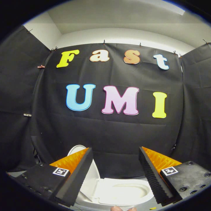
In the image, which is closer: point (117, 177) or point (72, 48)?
point (117, 177)

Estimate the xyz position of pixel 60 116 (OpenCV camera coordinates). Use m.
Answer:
(-0.535, 0.146, 1.001)

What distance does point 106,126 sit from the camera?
940 millimetres

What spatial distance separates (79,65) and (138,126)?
107.1cm

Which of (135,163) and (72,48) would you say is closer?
(135,163)

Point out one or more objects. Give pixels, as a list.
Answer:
- seat ring (108, 193)
- white toilet (120, 192)

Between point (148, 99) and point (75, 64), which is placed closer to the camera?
point (148, 99)

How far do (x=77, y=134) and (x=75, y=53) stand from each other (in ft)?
3.949

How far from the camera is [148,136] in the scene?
87.3cm

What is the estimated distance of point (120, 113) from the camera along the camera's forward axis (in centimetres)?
93.7

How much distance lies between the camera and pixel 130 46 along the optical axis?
1031mm

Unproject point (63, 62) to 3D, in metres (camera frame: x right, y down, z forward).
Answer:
(-0.603, -0.678, 1.079)

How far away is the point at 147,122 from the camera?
889 mm

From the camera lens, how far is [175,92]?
2.880 feet

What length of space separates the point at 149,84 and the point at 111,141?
0.821 metres

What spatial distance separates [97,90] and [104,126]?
44.4 cm

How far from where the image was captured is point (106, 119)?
0.946m

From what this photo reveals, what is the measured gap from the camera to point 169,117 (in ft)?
2.819
